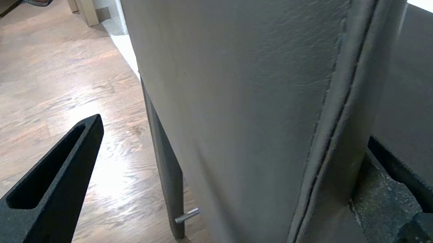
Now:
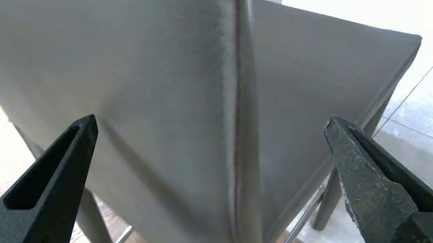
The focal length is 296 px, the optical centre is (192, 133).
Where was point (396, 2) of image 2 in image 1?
out of view
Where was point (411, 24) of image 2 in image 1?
out of view
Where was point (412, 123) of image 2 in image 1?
out of view
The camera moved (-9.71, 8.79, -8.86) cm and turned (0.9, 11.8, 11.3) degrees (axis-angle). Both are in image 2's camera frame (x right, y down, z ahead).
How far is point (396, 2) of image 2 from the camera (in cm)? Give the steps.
Match in image 1: out of view, so can't triangulate
Estimated depth ≈ 158.9 cm
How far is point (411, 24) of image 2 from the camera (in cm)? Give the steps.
Match in image 1: out of view, so can't triangulate
Estimated depth ≈ 142.3 cm
